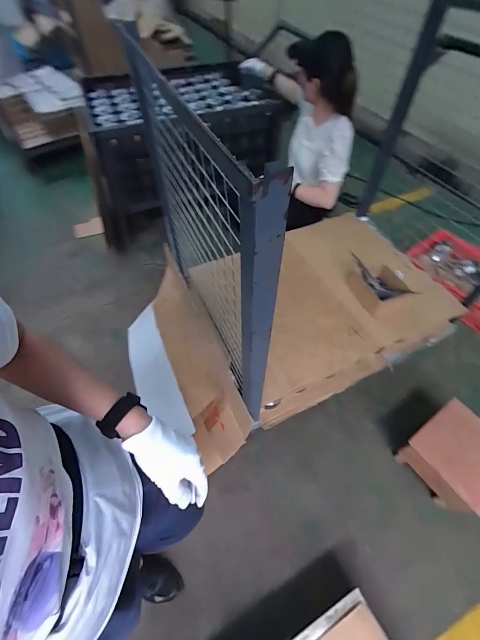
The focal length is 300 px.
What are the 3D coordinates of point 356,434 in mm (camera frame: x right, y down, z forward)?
(526, 519, 1340)

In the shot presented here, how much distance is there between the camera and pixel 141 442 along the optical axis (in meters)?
0.390

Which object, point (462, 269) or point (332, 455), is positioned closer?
point (332, 455)

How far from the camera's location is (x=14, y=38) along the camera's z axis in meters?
1.887

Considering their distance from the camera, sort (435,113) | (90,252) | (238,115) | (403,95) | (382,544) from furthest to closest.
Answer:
(90,252) → (238,115) → (435,113) → (403,95) → (382,544)

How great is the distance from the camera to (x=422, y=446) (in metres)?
1.098

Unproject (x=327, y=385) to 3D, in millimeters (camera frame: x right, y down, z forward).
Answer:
(318, 237, 1077)

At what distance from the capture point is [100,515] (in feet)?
1.160

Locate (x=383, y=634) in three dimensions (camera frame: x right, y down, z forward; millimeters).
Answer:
(385, 848, 797)

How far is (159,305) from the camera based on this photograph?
56.10 inches

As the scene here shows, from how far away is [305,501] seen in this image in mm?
1220

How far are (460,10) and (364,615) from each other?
1.870 m

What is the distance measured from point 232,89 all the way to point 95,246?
128.3 centimetres

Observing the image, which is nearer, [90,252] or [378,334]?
[378,334]

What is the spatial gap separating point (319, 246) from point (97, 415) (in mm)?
1138

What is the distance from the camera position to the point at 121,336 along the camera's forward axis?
5.435 ft

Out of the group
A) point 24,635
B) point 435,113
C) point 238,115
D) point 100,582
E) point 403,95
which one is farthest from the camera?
point 238,115

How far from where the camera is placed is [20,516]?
209 millimetres

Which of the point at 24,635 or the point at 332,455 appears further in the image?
the point at 332,455

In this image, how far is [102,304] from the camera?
5.201 ft

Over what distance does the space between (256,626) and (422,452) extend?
2.651 ft

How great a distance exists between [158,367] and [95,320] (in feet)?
1.785

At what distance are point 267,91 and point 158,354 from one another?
1515 millimetres
